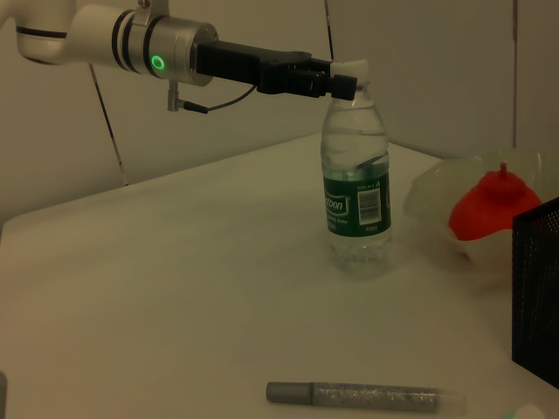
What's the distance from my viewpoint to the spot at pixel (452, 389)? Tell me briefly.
About 13.8 in from the camera.
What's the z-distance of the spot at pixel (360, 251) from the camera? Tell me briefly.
Its depth is about 19.4 in.
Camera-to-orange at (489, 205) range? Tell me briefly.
It's 18.8 in away.
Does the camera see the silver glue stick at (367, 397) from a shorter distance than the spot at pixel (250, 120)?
yes
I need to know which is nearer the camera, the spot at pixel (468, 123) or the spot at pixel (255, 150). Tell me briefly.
the spot at pixel (468, 123)
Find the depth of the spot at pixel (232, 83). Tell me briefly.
That's 35.8 in.
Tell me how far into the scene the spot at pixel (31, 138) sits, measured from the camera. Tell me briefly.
About 32.0 in.
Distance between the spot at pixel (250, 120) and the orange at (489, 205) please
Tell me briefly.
About 21.5 in apart.
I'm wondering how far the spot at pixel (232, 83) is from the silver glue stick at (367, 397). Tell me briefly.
26.6 in
